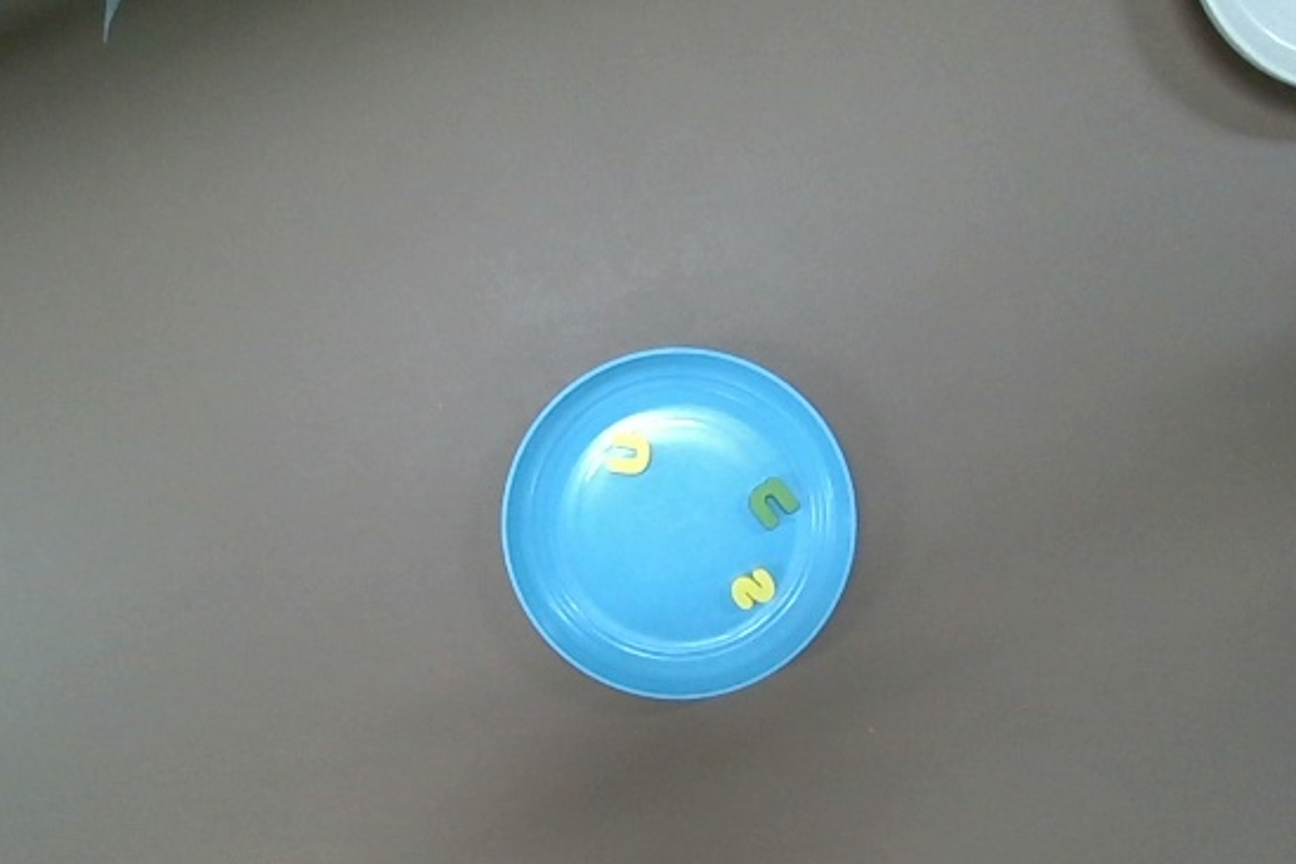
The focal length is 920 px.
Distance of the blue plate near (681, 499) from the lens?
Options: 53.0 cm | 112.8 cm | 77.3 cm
53.0 cm
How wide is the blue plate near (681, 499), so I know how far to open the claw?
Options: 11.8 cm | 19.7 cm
19.7 cm
